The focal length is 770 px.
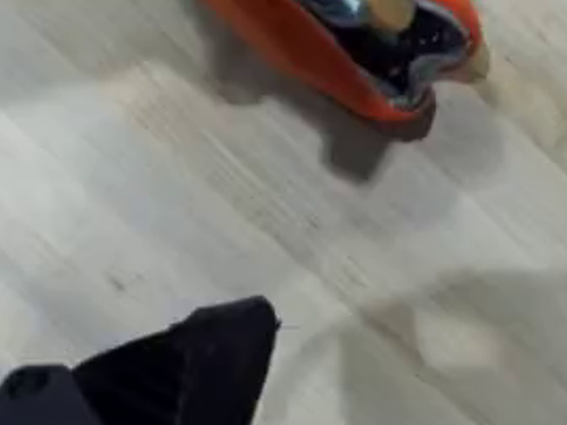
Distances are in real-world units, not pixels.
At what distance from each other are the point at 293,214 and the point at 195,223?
0.053 meters

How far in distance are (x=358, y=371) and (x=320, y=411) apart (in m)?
0.030

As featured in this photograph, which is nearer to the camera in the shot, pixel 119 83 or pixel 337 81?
pixel 337 81

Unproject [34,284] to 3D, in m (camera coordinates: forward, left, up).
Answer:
(0.456, 0.132, -0.040)

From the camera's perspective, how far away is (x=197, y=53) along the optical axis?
0.447 metres

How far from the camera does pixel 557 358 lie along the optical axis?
1.321ft

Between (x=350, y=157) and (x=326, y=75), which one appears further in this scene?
(x=350, y=157)

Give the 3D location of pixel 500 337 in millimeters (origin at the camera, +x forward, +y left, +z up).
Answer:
(409, -118, -68)

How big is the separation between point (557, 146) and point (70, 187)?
0.875ft

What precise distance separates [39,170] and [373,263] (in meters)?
0.188

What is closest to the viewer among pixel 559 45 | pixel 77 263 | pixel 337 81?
pixel 337 81

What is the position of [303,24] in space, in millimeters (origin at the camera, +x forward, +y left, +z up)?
(381, -11, 89)

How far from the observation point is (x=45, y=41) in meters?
0.462

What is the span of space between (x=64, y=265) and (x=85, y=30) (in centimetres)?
12.8

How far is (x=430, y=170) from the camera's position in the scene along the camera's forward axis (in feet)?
1.382

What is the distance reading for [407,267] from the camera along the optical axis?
420 millimetres

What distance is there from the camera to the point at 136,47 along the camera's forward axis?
45.3cm

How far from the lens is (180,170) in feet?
1.462

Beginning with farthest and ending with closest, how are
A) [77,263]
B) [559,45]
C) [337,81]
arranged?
1. [77,263]
2. [559,45]
3. [337,81]

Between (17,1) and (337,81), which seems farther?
(17,1)

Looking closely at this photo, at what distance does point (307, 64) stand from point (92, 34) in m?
0.135

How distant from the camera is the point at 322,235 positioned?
43.0cm

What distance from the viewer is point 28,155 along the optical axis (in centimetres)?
46.1
